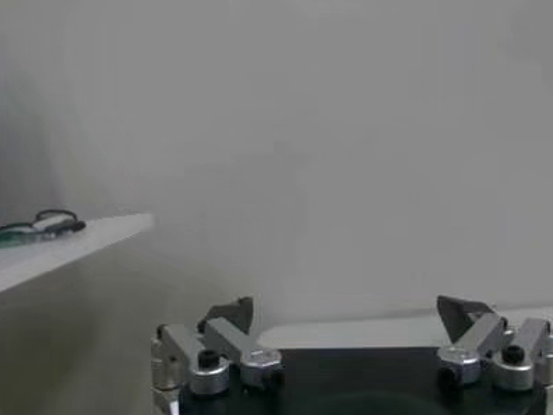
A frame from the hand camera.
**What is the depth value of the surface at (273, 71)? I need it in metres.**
About 0.646 metres.

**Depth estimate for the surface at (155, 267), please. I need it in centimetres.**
About 76.0 centimetres.

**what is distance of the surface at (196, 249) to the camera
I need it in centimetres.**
About 73.4 centimetres.

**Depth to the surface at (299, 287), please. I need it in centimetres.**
About 70.0 centimetres.

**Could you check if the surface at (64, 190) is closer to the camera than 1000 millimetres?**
Yes.

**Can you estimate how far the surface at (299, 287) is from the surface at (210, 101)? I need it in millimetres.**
About 306 millimetres.

